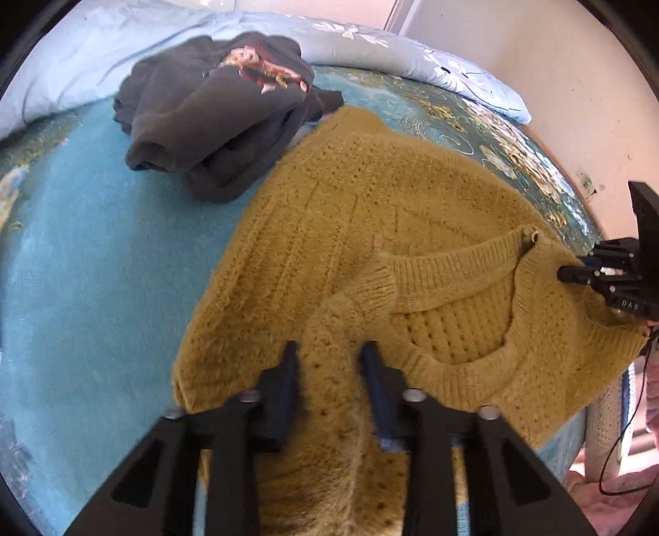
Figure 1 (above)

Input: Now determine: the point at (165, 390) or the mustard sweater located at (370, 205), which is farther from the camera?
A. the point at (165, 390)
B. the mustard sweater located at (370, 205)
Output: B
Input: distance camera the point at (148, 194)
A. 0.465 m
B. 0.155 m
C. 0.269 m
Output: B
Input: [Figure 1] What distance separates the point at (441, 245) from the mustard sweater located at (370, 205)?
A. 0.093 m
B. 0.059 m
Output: B
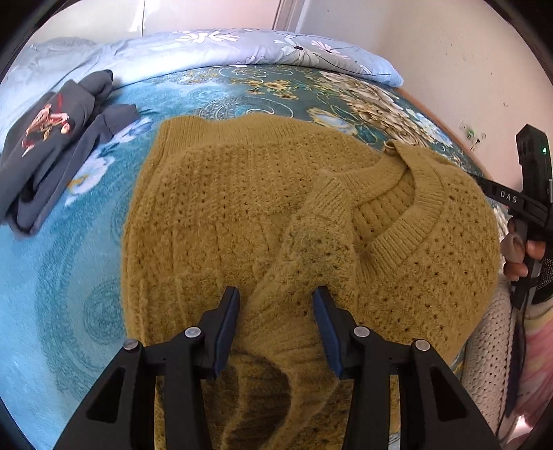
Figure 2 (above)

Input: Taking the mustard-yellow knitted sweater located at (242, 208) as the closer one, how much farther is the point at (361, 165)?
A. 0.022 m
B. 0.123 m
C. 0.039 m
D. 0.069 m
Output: C
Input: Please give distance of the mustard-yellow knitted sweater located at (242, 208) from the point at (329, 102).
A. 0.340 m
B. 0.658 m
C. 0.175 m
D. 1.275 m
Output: A
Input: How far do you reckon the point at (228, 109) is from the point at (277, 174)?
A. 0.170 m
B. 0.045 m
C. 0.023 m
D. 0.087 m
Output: A
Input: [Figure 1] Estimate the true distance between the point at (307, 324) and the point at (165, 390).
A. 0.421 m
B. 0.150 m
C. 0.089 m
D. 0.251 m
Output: C
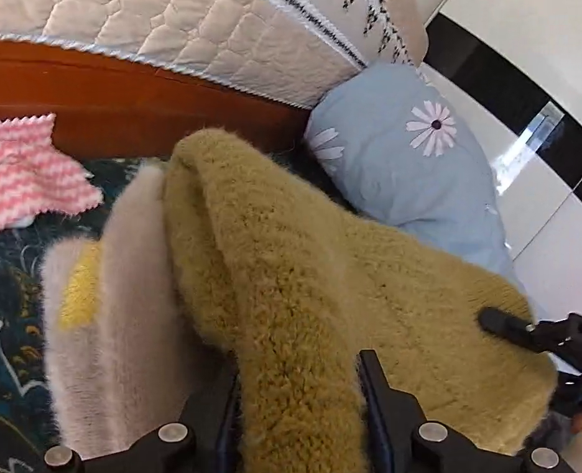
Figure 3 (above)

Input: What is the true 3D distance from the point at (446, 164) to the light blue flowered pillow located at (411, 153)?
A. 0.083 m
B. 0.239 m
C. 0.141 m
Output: A
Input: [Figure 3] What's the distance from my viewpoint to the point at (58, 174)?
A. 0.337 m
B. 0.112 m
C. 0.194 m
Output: A
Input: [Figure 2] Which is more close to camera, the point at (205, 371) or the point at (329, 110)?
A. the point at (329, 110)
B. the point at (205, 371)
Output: B
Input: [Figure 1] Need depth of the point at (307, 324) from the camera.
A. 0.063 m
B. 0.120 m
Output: B
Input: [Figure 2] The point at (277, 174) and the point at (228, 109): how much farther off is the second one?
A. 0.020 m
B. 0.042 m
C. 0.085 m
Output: C
